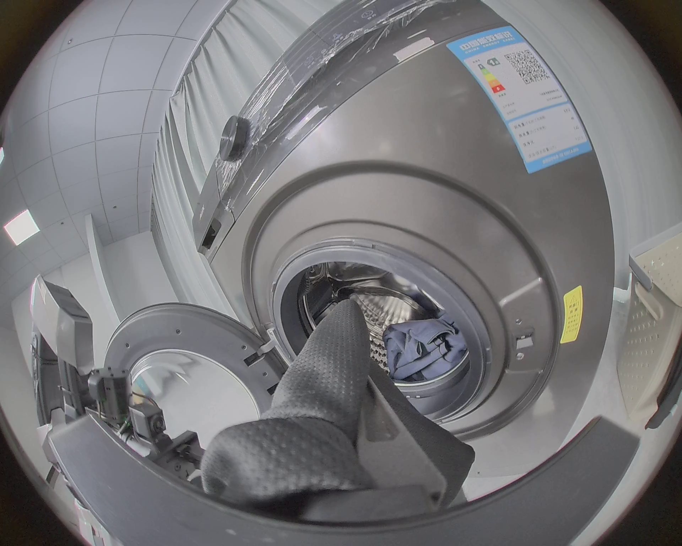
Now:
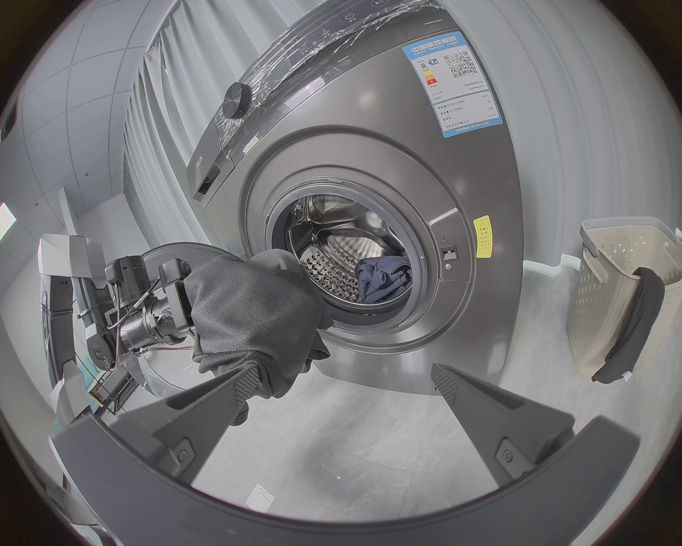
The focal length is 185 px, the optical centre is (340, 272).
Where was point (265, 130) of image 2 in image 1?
[267, 174]
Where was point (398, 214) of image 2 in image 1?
[456, 291]
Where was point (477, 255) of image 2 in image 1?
[562, 340]
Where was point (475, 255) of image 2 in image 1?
[558, 340]
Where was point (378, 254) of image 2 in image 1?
[408, 313]
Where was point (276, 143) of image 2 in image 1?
[281, 191]
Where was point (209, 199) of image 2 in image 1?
[213, 255]
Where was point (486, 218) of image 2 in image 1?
[578, 289]
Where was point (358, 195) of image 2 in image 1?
[396, 263]
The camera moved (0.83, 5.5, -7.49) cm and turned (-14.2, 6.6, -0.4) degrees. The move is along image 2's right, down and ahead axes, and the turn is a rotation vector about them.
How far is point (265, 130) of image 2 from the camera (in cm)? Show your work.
Same point in image 1: (267, 174)
Lens distortion: too large to triangulate
Depth ~ 21.9 cm
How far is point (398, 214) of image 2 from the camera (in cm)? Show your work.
Same point in image 1: (456, 291)
Lens distortion: too large to triangulate
Depth ~ 22.5 cm
